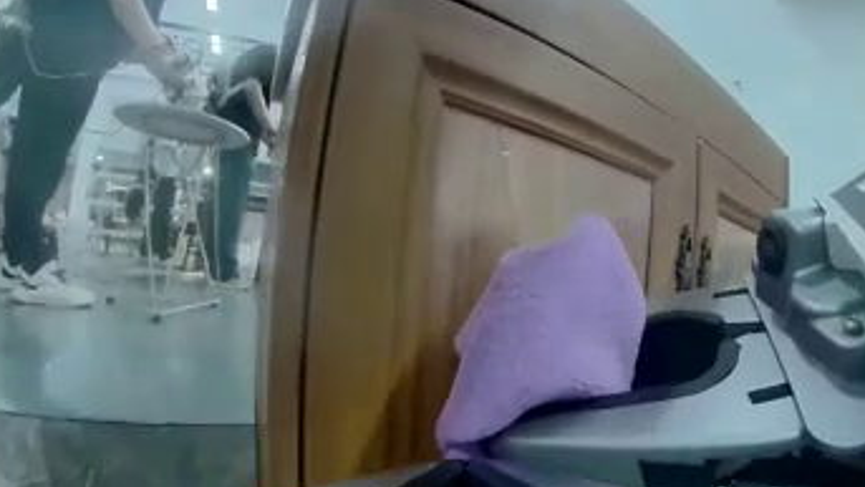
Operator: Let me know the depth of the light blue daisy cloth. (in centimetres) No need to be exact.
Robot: There isn't a light blue daisy cloth in this view.
Operator: Can you see the cloth? (yes/no)
Robot: yes
